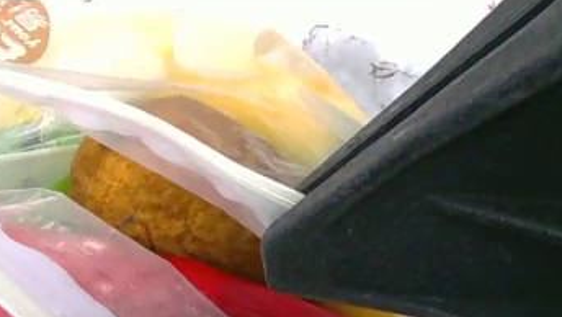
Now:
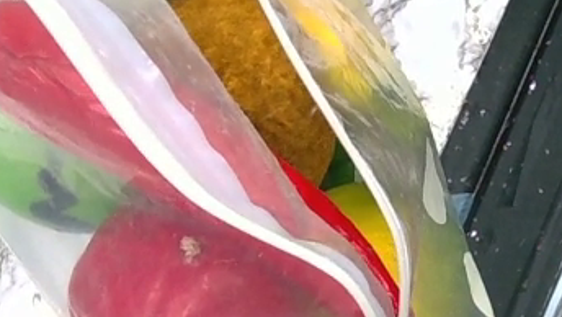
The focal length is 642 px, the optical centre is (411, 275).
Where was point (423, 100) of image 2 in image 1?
hidden
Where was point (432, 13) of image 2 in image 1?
hidden
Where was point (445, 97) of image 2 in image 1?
hidden
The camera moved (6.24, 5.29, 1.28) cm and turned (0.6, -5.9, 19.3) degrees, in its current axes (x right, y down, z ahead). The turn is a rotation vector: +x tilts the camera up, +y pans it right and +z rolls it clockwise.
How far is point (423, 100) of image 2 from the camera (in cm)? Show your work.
Match in image 1: hidden, so can't triangulate
Depth by eye ≈ 33.6 cm
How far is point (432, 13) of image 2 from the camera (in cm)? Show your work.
Match in image 1: hidden, so can't triangulate
Depth by eye ≈ 33.4 cm
